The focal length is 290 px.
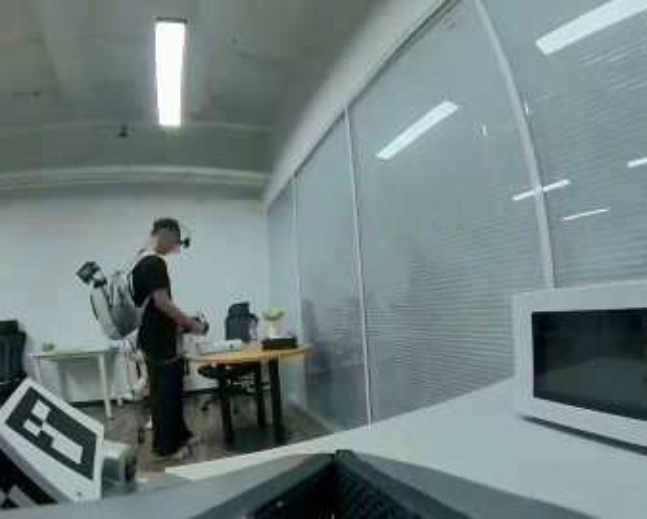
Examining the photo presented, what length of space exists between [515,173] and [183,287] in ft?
10.867

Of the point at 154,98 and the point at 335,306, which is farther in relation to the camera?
the point at 154,98

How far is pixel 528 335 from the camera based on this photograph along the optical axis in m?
0.444

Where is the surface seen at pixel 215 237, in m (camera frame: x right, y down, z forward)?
(-1.310, -0.291, 3.490)

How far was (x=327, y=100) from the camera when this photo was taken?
2169mm

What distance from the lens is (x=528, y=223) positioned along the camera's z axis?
2.617 feet

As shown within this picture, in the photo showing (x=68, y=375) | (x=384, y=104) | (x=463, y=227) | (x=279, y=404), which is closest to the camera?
(x=463, y=227)

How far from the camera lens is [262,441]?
189.0cm

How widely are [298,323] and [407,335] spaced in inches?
58.55

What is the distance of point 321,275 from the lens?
7.176 feet

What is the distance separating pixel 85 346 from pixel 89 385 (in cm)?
46.7

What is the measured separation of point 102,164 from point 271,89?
7.185 feet

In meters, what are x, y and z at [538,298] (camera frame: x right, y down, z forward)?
(0.378, 0.057, 0.436)

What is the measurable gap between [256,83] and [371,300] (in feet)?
9.326

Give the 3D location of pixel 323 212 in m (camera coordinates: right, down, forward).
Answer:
(-0.001, -0.350, 2.169)

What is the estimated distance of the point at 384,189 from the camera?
1499mm

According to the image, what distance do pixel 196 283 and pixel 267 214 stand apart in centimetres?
120.9

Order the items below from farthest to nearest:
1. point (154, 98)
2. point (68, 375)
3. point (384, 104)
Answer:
point (154, 98) → point (68, 375) → point (384, 104)

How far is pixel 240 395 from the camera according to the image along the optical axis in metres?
3.011

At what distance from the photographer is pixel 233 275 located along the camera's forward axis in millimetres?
3465

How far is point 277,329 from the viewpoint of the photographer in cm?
224.1

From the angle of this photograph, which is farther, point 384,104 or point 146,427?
point 146,427

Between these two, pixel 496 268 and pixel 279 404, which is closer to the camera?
pixel 496 268
